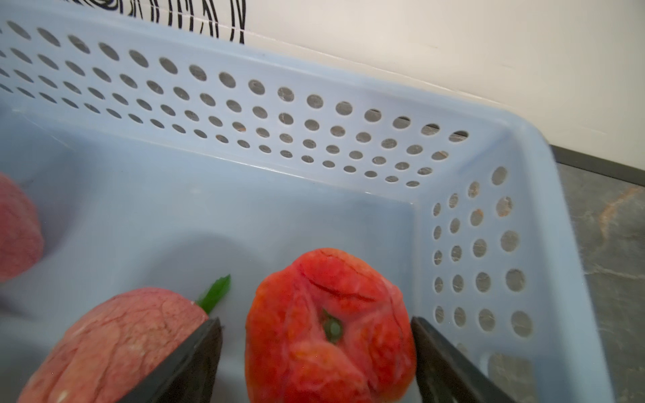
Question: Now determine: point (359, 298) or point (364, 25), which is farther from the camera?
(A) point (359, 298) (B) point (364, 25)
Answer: (B)

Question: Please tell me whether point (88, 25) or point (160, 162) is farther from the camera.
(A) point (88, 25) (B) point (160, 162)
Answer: (B)

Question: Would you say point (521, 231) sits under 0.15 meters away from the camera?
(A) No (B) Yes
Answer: (B)

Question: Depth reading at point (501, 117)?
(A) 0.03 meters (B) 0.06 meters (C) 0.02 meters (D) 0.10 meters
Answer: (D)

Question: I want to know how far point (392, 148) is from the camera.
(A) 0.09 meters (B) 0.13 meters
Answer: (B)

